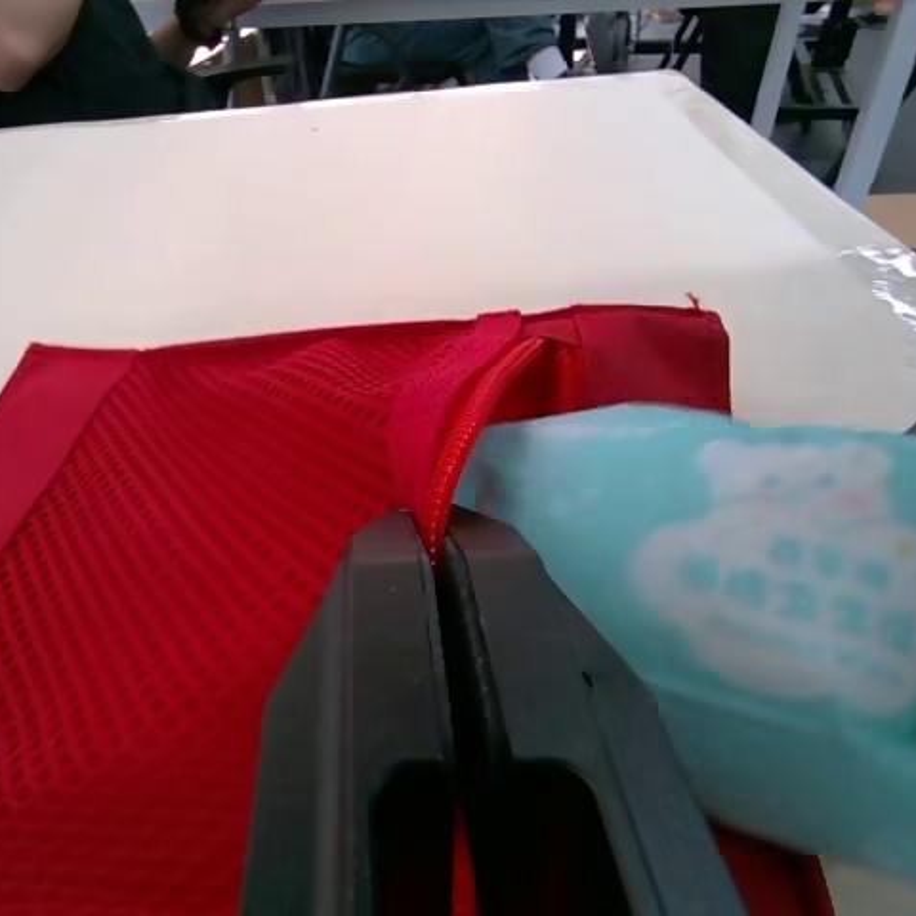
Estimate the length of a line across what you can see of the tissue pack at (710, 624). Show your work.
True size ≈ 5.0 cm
Edge pixels: (710, 415), (710, 810)
Size in pixels = 810 - 415 = 395 px
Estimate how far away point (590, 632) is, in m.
0.070
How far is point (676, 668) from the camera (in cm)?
8.8
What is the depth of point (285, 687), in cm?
6.4
